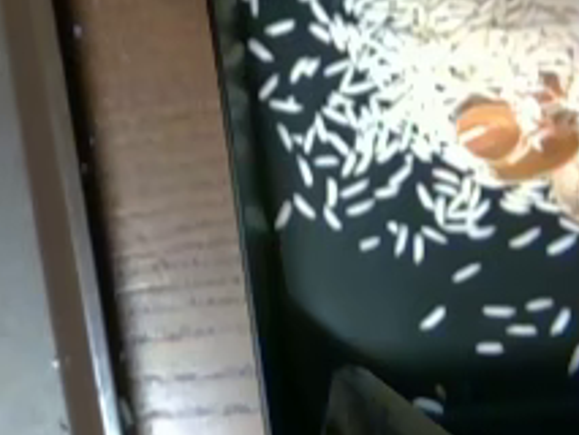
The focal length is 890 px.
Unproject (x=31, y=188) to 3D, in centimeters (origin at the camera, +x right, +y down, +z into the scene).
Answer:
(-6.2, -0.6, 20.8)

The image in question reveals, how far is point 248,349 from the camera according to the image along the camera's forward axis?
0.739 feet

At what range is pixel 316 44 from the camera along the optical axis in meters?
0.208

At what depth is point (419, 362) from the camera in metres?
0.227

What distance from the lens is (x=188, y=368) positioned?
0.225m

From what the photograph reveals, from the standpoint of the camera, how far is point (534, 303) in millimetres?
225

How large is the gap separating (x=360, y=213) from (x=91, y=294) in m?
0.067

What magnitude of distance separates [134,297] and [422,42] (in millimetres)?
90

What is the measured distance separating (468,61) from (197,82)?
0.060 m

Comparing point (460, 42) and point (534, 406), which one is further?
point (534, 406)

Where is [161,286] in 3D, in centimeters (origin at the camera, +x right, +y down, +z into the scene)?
(-3.2, 1.7, 22.0)

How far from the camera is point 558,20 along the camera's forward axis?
0.206 metres

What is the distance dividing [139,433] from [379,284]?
7.0 centimetres

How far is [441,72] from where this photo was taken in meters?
0.210

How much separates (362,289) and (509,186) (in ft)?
0.132

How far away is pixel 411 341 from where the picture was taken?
0.225 metres

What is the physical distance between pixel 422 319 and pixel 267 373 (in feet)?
0.169

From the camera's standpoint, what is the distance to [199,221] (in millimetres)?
217

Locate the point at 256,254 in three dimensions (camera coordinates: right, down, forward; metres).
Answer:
(-0.008, 0.008, 0.207)
